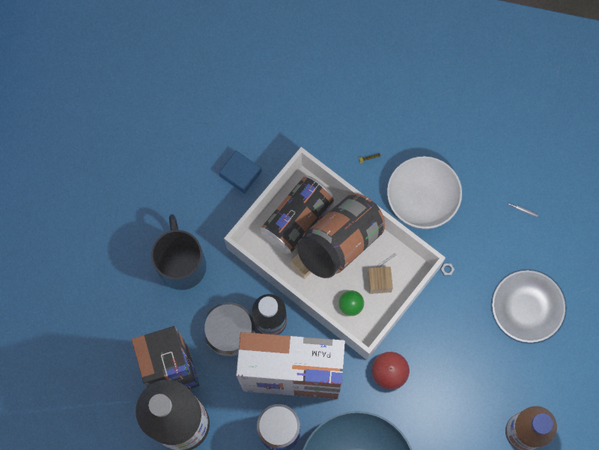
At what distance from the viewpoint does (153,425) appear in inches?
65.65

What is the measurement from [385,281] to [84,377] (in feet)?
1.703

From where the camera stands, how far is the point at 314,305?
189.9 cm

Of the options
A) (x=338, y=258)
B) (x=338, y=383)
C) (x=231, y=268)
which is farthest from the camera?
(x=231, y=268)

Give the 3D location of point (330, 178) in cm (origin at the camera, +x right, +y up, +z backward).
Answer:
(5.2, 7.8, -197.1)

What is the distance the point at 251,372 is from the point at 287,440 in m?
0.137

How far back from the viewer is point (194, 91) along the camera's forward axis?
207.0 centimetres

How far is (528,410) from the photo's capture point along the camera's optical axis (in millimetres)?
1815

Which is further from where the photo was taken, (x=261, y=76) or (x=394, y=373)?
(x=261, y=76)

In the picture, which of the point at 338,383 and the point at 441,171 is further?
the point at 441,171

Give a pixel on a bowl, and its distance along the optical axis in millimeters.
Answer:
(424, 193), 2017 millimeters

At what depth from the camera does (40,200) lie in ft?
6.636

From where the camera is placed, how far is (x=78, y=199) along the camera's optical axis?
6.636ft

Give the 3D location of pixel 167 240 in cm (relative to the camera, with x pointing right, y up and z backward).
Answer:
(-21.8, -2.5, -195.0)

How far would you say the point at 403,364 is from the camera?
6.234 ft

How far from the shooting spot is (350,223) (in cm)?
188.3

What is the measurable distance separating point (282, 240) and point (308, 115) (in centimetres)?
25.2

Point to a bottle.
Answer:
(172, 415)

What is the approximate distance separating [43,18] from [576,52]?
945 millimetres
